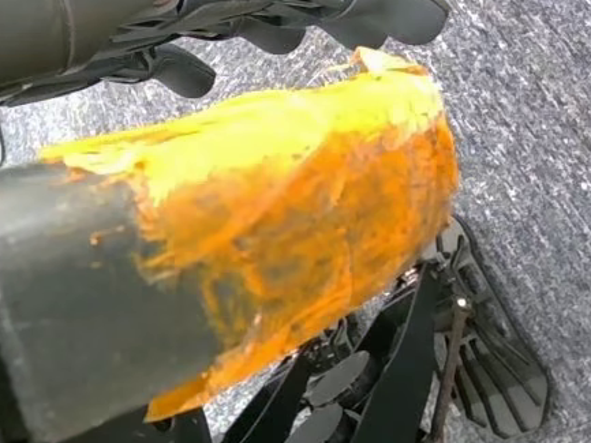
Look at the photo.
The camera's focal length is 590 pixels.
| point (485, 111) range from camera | 90.6 centimetres |
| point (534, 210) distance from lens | 85.2 centimetres |
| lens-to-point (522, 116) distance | 87.5 centimetres |
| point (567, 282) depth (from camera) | 81.9 centimetres |
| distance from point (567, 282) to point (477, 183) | 19.3 centimetres |
